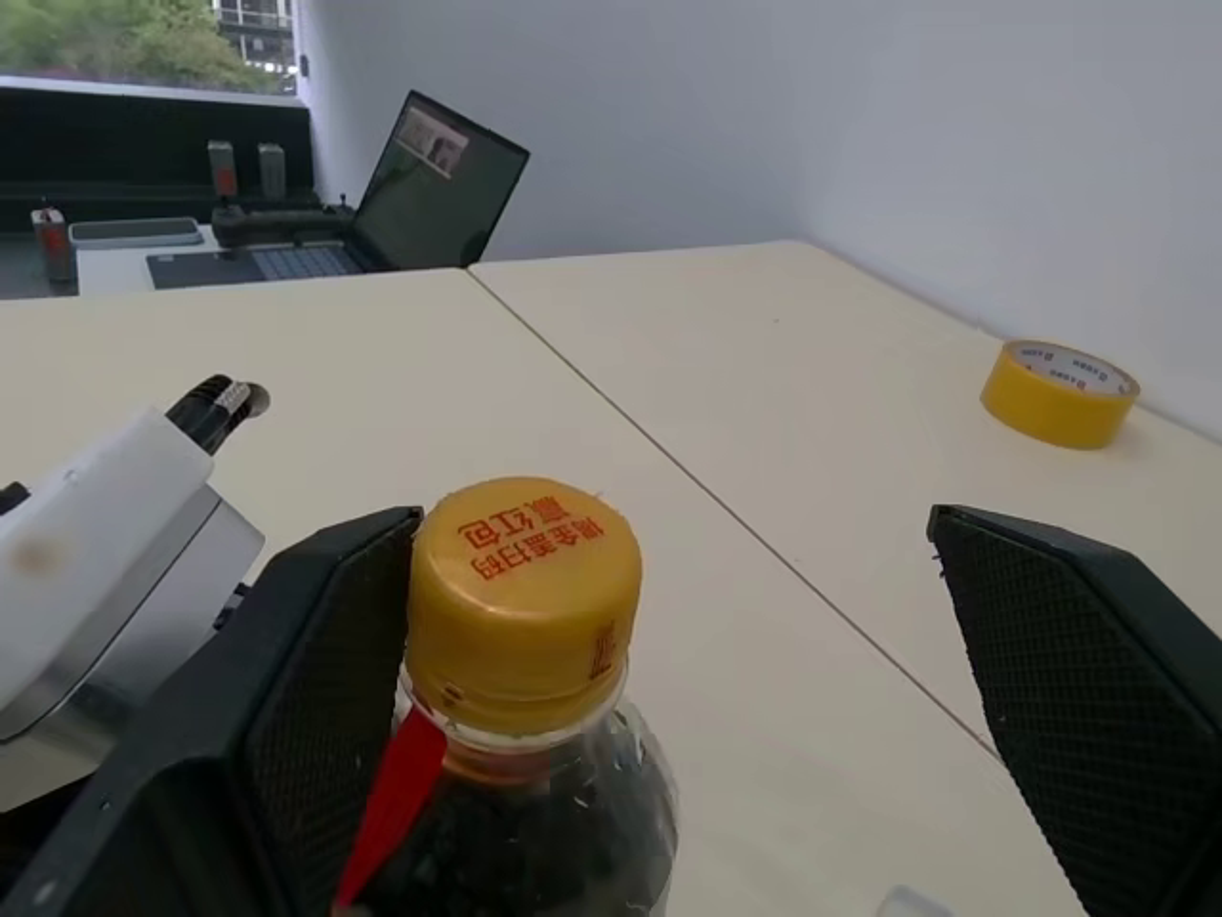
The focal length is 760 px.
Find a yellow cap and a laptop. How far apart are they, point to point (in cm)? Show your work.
Yellow cap: at (524, 593), depth ≈ 8.2 cm
Laptop: at (443, 182), depth ≈ 91.5 cm
Difference across the image ≈ 39.1 cm
Depth difference = 91.5 − 8.2 = 83.3 cm
Total distance = √(difference across the image² + depth difference²) = √(39.1² + 83.3²) = 92.0 cm
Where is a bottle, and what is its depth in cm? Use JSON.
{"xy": [545, 816], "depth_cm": 9.4}
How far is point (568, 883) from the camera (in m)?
0.095
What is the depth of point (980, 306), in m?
0.701
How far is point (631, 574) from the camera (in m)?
0.088
